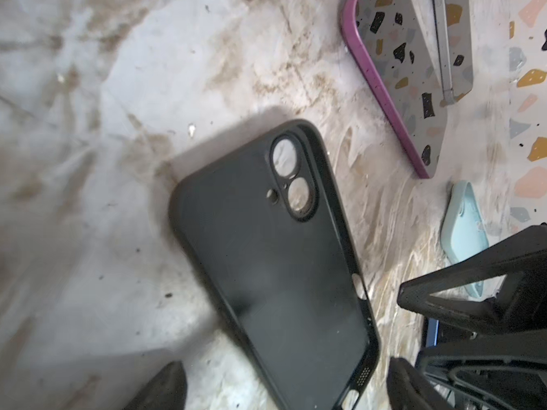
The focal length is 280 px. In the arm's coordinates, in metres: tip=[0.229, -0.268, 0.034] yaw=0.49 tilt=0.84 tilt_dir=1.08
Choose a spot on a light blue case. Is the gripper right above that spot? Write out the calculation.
Light blue case: pixel (464, 235)
Where the gripper would land: (238, 351)
Error right in the image ≈ 0.297 m
Error up in the image ≈ 0.028 m
Image right, in the arm's axes = (cos(yaw), sin(yaw)) = (cos(0.49), sin(0.49)) = (0.882, 0.471)
Image up, in the arm's axes = (-sin(yaw), cos(yaw)) = (-0.471, 0.882)
Move = error right × image right + error up × image up = 0.297 × (0.882, 0.471) + 0.028 × (-0.471, 0.882) = (0.249, 0.165) m
Target = tip + move = (0.229, -0.268) + (0.249, 0.165) = (0.478, -0.103) m
Distance to move = √(0.249² + 0.165²) = 0.299 m
Lined up (within 0.02 m)? 0.299 ≥ 0.02, so no
